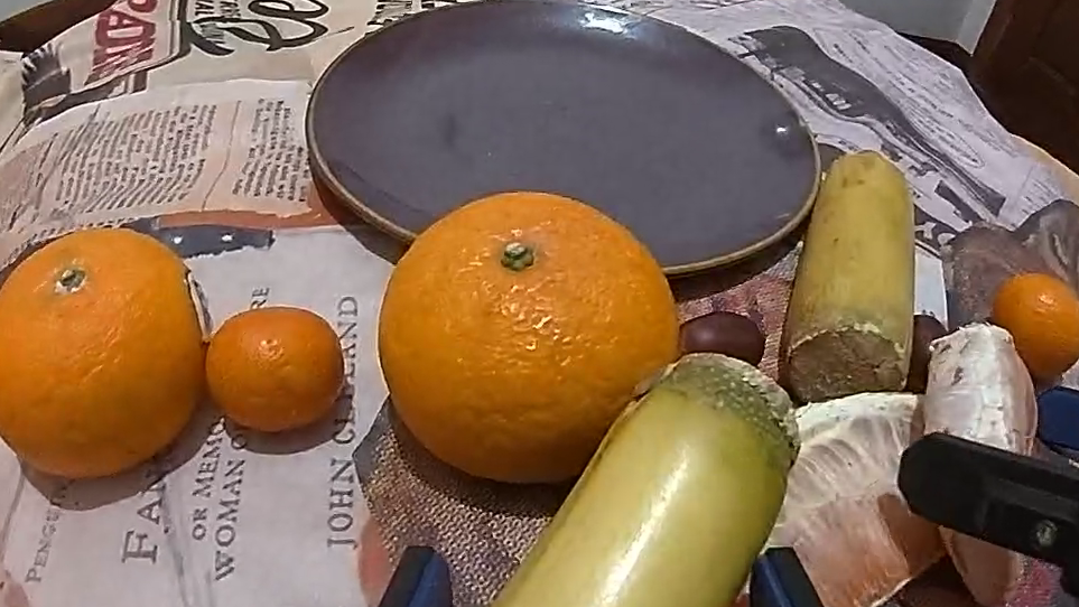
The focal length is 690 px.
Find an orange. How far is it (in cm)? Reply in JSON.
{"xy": [524, 317], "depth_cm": 12.8}
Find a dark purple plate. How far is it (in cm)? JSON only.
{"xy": [444, 109], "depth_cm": 24.4}
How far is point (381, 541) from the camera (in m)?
0.136
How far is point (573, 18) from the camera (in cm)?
29.4
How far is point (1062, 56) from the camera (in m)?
1.606
